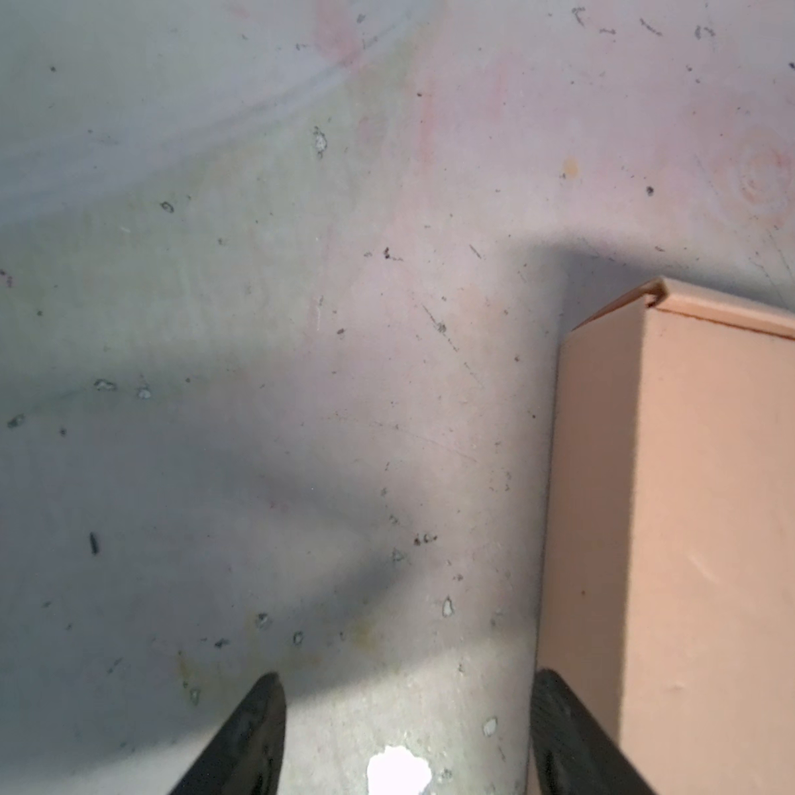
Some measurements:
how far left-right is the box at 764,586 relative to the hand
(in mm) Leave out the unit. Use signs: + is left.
-89
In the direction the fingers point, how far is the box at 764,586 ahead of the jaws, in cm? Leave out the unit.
1.9
